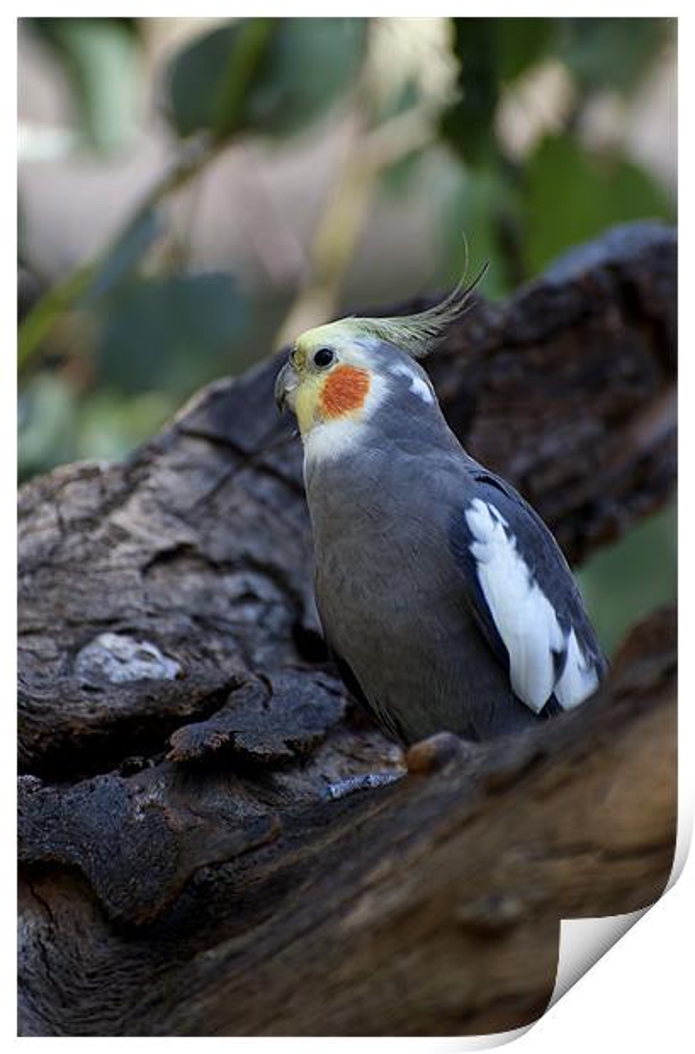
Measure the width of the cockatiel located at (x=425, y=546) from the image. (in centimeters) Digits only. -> 7
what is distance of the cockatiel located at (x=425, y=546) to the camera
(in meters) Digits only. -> 0.65
